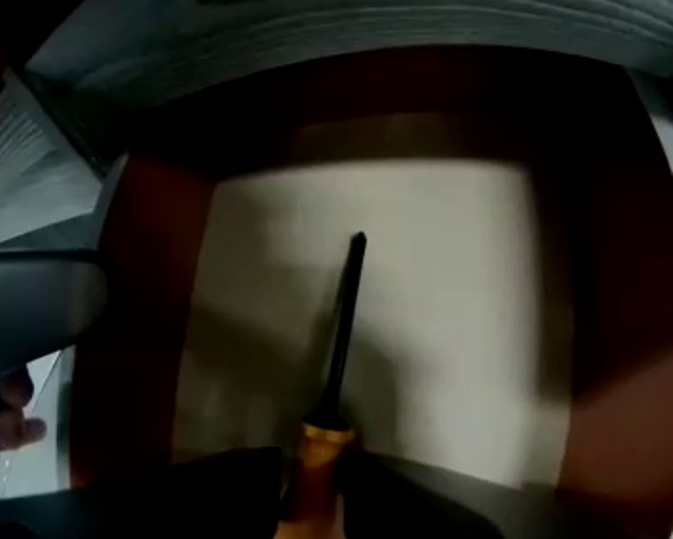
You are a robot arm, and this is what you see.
Prompt: Which lies at the greater depth: the point at <462, 413> or the point at <388, 80>?
(A) the point at <388, 80> (B) the point at <462, 413>
Response: A

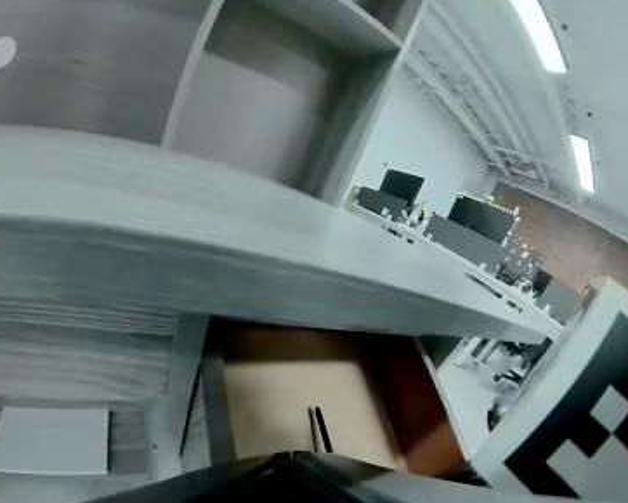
Prompt: Which lies at the greater depth: the point at <118, 375> or the drawer seen at <274, 385>?
(A) the drawer seen at <274, 385> (B) the point at <118, 375>
Response: A

